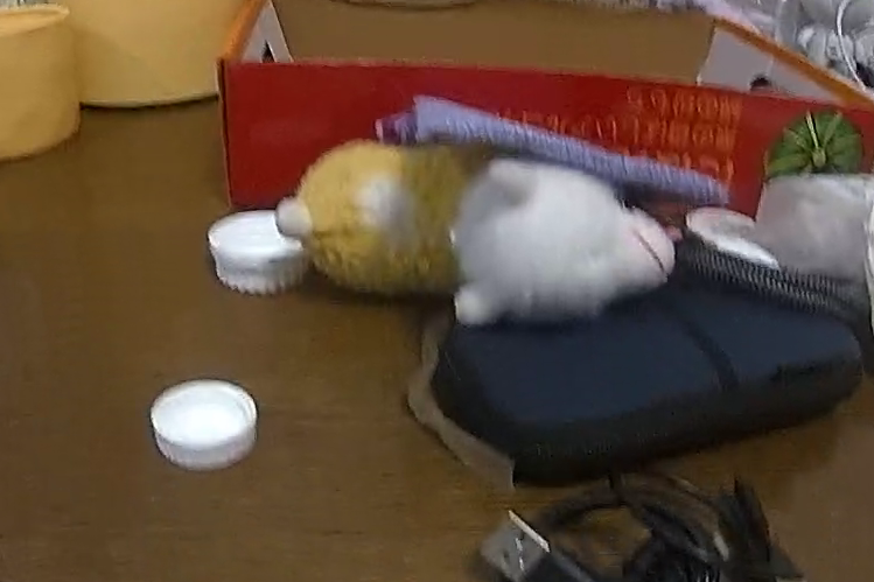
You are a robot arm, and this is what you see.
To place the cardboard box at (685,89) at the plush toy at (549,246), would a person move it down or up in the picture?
down
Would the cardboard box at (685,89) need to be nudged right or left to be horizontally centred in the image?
left
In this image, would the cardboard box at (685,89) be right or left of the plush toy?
right
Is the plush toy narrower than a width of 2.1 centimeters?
no
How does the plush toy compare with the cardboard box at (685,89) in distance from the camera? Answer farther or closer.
closer
